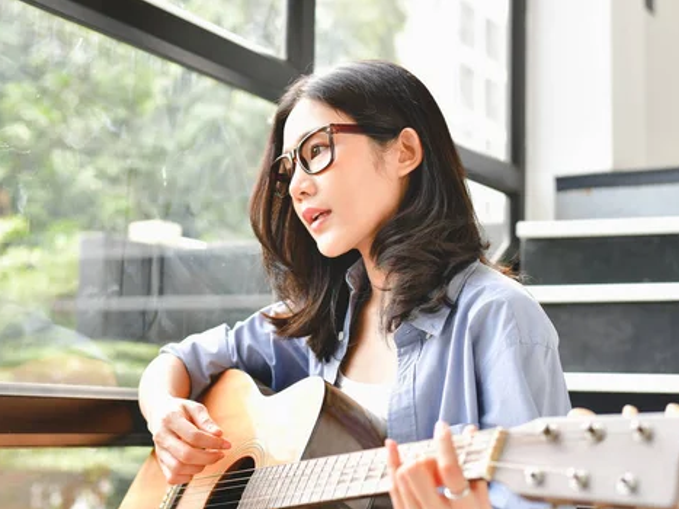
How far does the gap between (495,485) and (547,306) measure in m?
1.31

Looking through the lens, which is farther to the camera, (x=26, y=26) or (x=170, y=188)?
(x=170, y=188)

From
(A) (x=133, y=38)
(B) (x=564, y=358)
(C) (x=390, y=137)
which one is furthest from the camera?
(B) (x=564, y=358)

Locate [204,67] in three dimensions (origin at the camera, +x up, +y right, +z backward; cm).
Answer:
(37, -27, -207)

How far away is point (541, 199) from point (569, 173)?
0.20 meters

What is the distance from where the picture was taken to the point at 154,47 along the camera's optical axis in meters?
1.94

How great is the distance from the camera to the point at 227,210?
7.33ft

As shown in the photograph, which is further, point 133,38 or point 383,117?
point 133,38

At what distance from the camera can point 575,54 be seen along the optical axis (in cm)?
349

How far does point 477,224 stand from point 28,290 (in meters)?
0.75

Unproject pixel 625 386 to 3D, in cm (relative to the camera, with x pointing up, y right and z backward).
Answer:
(-29, 62, -230)

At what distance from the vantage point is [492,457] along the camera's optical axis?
0.97 metres

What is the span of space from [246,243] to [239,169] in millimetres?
162

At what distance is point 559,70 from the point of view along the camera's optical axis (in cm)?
352

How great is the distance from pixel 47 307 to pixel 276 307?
40 centimetres

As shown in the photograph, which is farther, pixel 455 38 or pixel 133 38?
pixel 455 38

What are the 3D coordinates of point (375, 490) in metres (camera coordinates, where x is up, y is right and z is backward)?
(-0.24, 0.04, -1.08)

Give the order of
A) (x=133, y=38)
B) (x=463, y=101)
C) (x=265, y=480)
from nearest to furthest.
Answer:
(x=265, y=480) < (x=133, y=38) < (x=463, y=101)

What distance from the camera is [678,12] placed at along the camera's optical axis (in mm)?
4050

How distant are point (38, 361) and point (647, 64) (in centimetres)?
271

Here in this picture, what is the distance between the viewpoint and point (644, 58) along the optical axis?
12.2 ft

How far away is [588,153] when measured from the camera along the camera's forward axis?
11.2ft

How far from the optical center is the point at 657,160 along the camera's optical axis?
383cm
